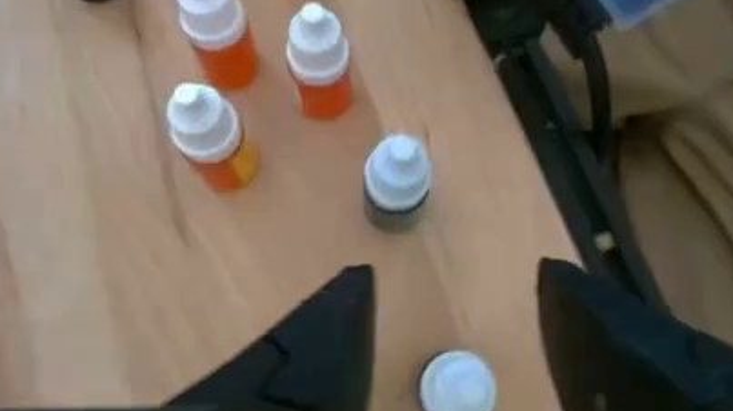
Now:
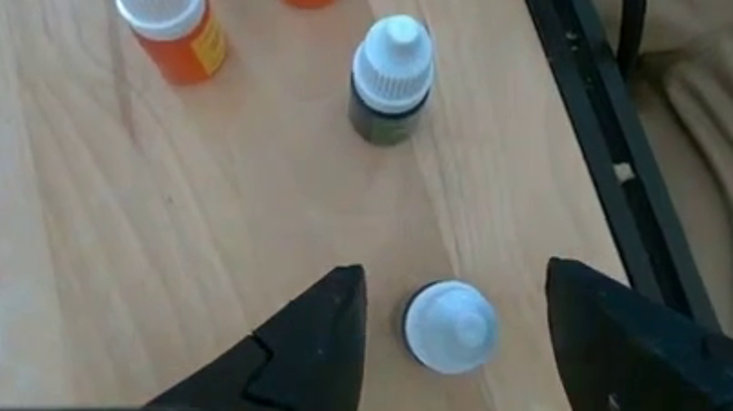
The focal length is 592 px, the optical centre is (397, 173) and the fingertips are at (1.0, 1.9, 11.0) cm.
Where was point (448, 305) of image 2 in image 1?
[455, 371]
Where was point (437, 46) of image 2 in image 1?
[433, 149]
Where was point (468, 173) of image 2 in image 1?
[468, 251]
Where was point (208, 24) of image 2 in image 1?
[243, 144]
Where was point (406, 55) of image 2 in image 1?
[406, 169]
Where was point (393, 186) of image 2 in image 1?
[403, 267]
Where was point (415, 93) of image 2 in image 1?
[416, 195]
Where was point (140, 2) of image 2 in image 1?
[192, 137]
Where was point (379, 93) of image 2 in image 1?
[386, 197]
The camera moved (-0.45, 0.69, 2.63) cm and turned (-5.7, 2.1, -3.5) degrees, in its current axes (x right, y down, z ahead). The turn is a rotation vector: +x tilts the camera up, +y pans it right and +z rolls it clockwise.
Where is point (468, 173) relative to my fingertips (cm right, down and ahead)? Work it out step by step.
Match in image 1: (468, 251)
Lens distortion: small
Corrected for the turn = (468, 251) rotated by (5.7, -2.1, 3.5) degrees = (443, 195)
Disparity in x = 443 − 468 = -25 px
Pixels from centre = 443 − 397 = 46 px
Depth = (focal length × move right − pixels from centre × move ahead) / disparity = (592 × (-0.45) − 46 × 2.63) / (-25) = (-266.4 − 120.98) / (-25) = -387.38 / (-25) = 15.5 cm
Right of the camera = (x − centre x) × depth / focal length = (468 − 397) × 15.5 / 592 = 1.9 cm
Down from the camera = (y − centre y) × depth / focal length = (173 − 173) × 15.5 / 592 = 0.0 cm
From the fingertips = (right, down, depth) − fingertips = (1.9, 0.0, 15.5) − (1.0, 1.9, 11.0) = (0.9, -1.9, 4.5) cm
Between the fingers? no
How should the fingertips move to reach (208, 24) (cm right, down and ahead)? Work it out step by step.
Match in image 1: (243, 144)
Lens distortion: small
Corrected for the turn = (243, 144) rotated by (5.7, -2.1, 3.5) degrees = (222, 74)
Disparity in y = 74 − 24 = 50 px
Pixels from centre = 74 − 173 = -99 px
Depth = (focal length × move down − pixels from centre × move ahead) / disparity = (592 × 0.69 − (-99) × 2.63) / 50 = (408.48 − (-260.37)) / 50 = 668.85 / 50 = 13.4 cm
Right of the camera = (x − centre x) × depth / focal length = (208 − 397) × 13.4 / 592 = -4.3 cm
Down from the camera = (y − centre y) × depth / focal length = (24 − 173) × 13.4 / 592 = -3.4 cm
From the fingertips = (right, down, depth) − fingertips = (-4.3, -3.4, 13.4) − (1.0, 1.9, 11.0) = (-5.3, -5.3, 2.4) cm
Between the fingers? no
